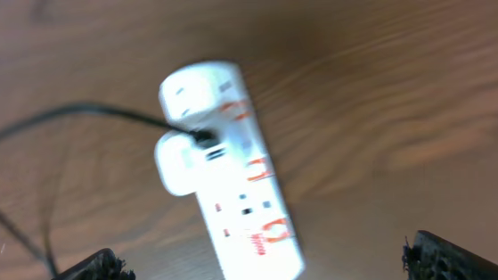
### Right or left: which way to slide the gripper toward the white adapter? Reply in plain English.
For the white adapter, it's left.

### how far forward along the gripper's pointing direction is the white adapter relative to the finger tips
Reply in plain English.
I'd say 124 mm.

